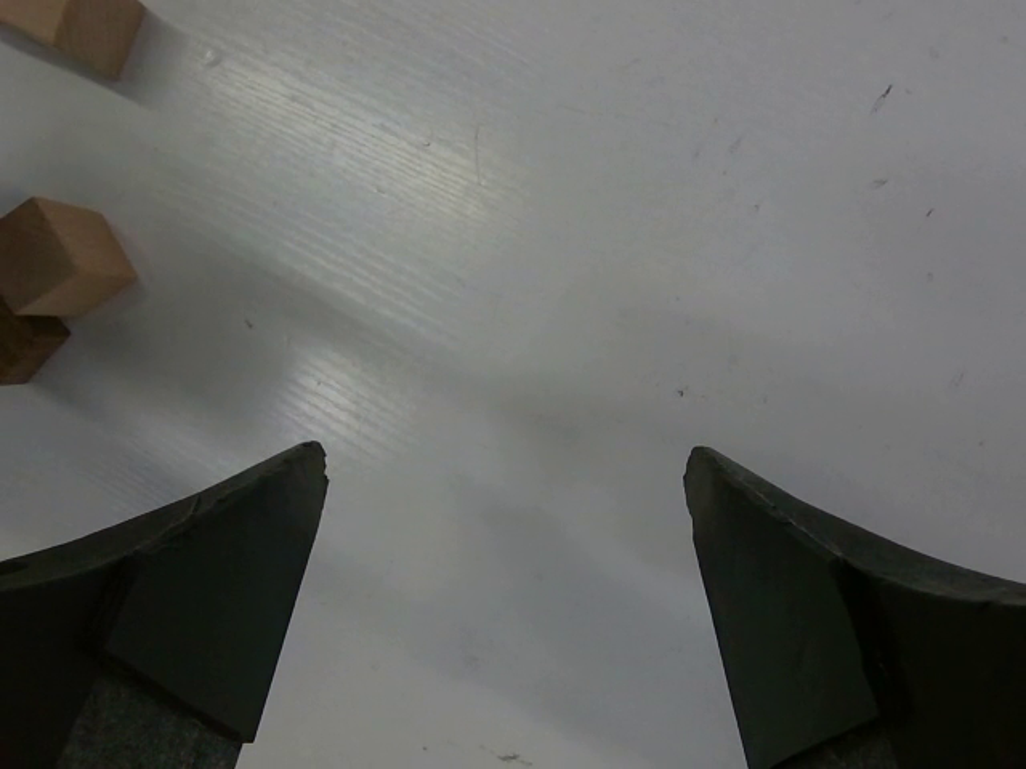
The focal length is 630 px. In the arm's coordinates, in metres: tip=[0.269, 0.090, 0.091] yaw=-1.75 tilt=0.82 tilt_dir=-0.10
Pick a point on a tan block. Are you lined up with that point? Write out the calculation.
Tan block: pixel (90, 31)
Going straight down, the gripper lands at: (534, 418)
Gap right in the image ≈ -0.152 m
Gap up in the image ≈ 0.135 m
Image right, in the arm's axes = (cos(yaw), sin(yaw)) = (cos(-1.75), sin(-1.75)) = (-0.178, -0.984)
Image up, in the arm's axes = (-sin(yaw), cos(yaw)) = (0.984, -0.178)
Move = gap right × image right + gap up × image up = -0.152 × (-0.178, -0.984) + 0.135 × (0.984, -0.178) = (0.160, 0.126) m
Goal = tip + move = (0.269, 0.090) + (0.160, 0.126) = (0.429, 0.216) m
Distance to move = √(0.160² + 0.126²) = 0.204 m
Lined up (within 0.02 m)? 0.204 ≥ 0.02, so no
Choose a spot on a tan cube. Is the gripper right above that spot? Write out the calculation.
Tan cube: pixel (66, 265)
Going straight down, the gripper lands at: (534, 418)
Gap right in the image ≈ -0.157 m
Gap up in the image ≈ 0.055 m
Image right, in the arm's axes = (cos(yaw), sin(yaw)) = (cos(-1.75), sin(-1.75)) = (-0.178, -0.984)
Image up, in the arm's axes = (-sin(yaw), cos(yaw)) = (0.984, -0.178)
Move = gap right × image right + gap up × image up = -0.157 × (-0.178, -0.984) + 0.055 × (0.984, -0.178) = (0.082, 0.145) m
Goal = tip + move = (0.269, 0.090) + (0.082, 0.145) = (0.351, 0.235) m
Distance to move = √(0.082² + 0.145²) = 0.167 m
Lined up (within 0.02 m)? 0.167 ≥ 0.02, so no
